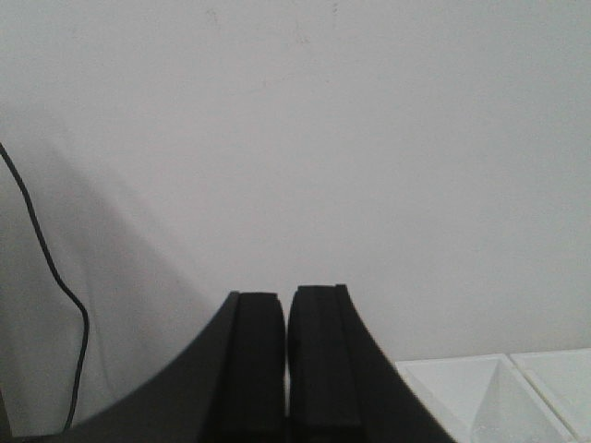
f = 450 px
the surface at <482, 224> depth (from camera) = 68 centimeters
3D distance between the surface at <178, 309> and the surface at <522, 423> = 49 centimeters
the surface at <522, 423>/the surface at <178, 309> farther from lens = the surface at <178, 309>
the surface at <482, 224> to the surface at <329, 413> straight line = 67 centimeters
